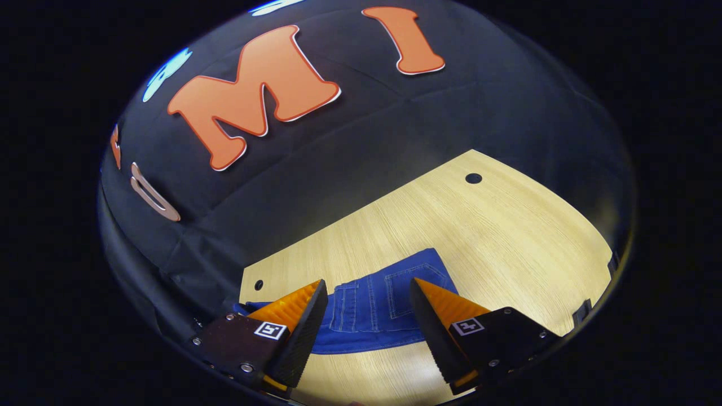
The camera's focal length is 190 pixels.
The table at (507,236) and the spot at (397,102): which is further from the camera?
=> spot at (397,102)
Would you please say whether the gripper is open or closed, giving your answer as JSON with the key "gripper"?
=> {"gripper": "open"}
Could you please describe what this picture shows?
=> A gripper with two black and orange fingers is over a folded piece of blue denim on a pale wooden table, with large orange letters on a dark cloth backdrop behind it.
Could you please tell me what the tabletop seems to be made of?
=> The tabletop seems to be made of light-coloured wood.
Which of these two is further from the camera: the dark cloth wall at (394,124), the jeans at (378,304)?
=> dark cloth wall
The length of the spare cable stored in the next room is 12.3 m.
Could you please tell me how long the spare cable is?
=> The spare cable is 12.3 m long.
